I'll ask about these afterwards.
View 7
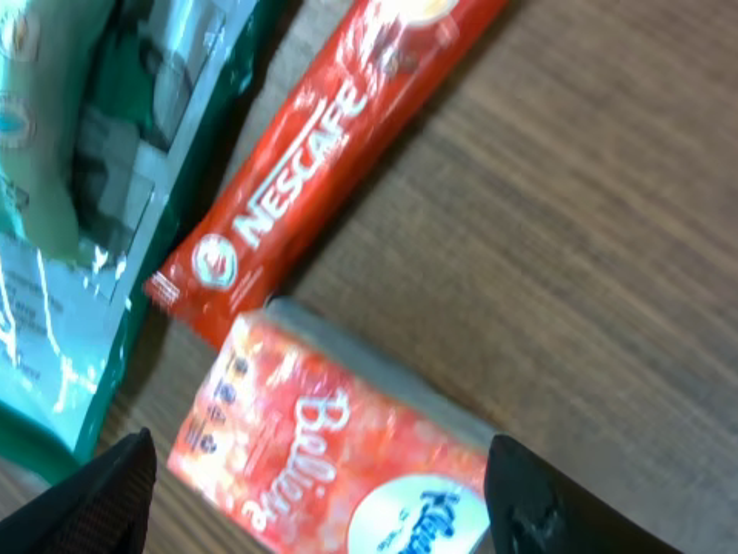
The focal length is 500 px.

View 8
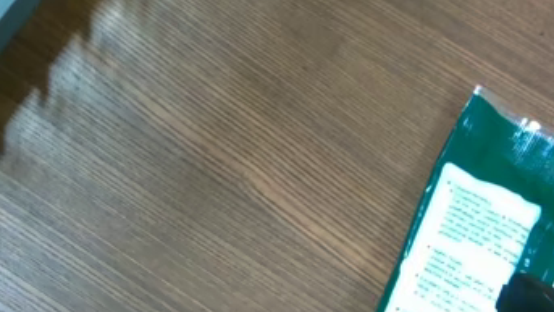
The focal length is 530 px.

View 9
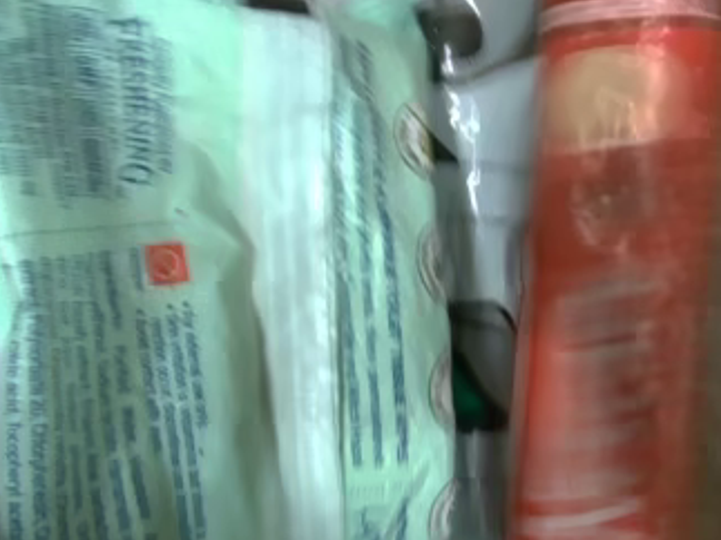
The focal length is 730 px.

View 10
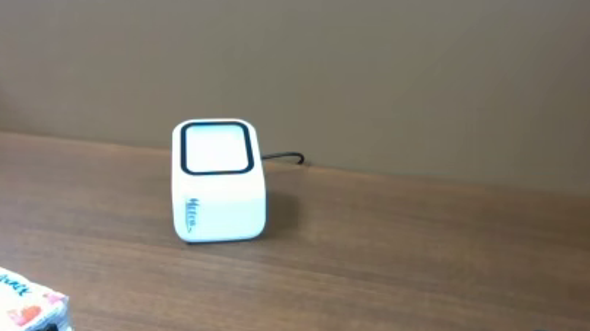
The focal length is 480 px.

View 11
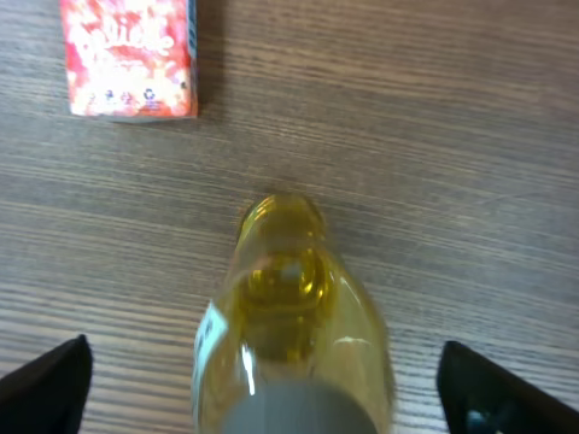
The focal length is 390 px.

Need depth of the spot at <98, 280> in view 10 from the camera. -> 15.8 inches
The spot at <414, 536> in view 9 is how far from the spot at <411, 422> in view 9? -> 0.7 inches
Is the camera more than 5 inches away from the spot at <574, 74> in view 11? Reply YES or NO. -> YES
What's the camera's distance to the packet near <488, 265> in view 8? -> 10.7 inches
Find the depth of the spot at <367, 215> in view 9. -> 4.1 inches
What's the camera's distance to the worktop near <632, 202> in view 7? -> 4.7 inches
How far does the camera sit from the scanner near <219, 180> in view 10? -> 17.8 inches
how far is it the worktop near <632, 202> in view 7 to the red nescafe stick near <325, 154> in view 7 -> 2.8 inches
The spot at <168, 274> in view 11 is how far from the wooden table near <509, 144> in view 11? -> 7.4 inches
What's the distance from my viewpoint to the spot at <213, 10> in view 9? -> 4.1 inches
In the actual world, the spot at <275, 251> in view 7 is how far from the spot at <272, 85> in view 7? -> 1.8 inches
